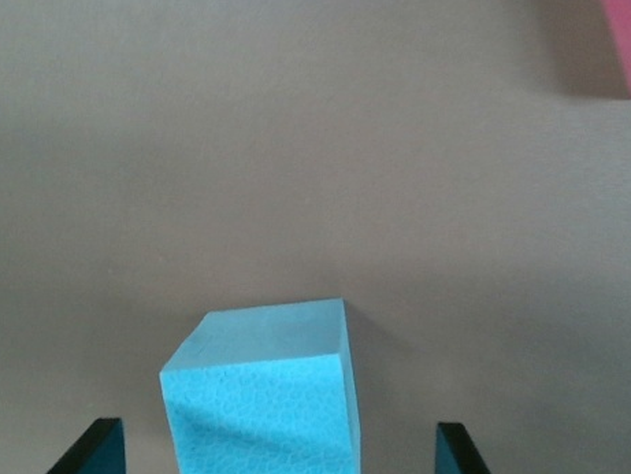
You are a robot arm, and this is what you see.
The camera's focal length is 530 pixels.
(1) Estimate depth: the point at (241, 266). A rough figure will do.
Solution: around 0.22 meters
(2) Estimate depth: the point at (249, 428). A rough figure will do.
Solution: around 0.16 meters
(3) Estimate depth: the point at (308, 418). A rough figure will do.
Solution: around 0.16 meters
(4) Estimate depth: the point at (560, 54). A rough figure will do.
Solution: around 0.20 meters
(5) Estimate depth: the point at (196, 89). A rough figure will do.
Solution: around 0.21 meters
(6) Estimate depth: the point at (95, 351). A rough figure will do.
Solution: around 0.23 meters
